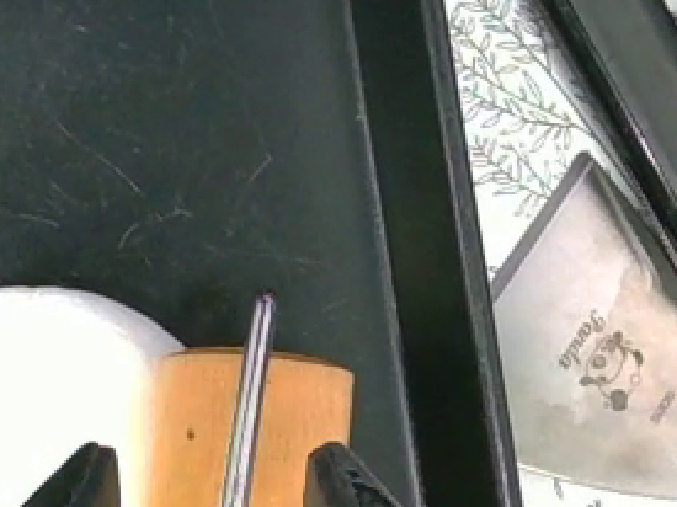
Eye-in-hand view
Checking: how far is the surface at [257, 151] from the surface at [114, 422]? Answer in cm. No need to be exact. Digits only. 8
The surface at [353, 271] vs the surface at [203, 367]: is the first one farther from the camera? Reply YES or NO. YES
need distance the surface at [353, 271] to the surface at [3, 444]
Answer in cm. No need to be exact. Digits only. 10
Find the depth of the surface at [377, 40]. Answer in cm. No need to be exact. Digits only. 28
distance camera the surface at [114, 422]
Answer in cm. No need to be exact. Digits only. 23
